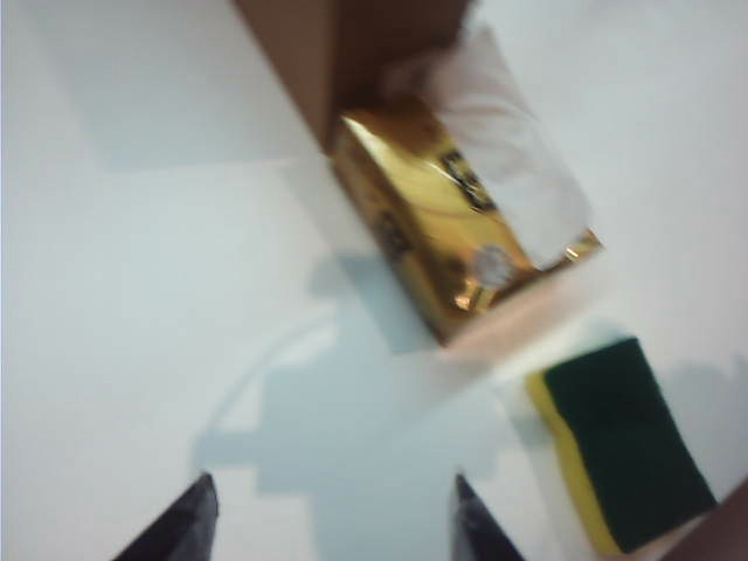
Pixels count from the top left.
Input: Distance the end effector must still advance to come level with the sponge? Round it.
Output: 0.14 m.
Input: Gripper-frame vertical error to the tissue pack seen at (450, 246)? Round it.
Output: Down: 0.04 m.
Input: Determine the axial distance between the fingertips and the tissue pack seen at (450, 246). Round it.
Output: 0.19 m.
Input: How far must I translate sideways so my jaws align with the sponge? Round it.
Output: Right: 0.15 m.
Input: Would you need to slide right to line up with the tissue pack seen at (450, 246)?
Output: Yes.
